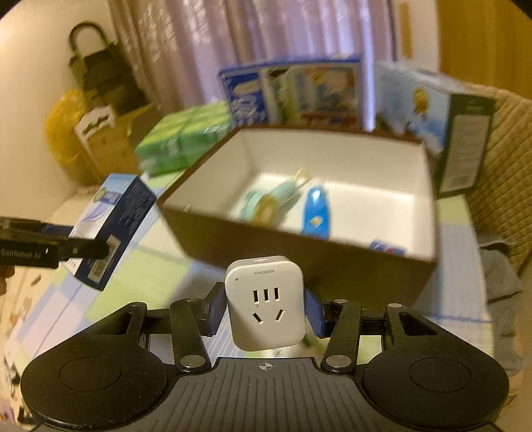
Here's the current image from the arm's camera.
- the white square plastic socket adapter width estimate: 1.5 inches
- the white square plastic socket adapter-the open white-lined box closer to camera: the white square plastic socket adapter
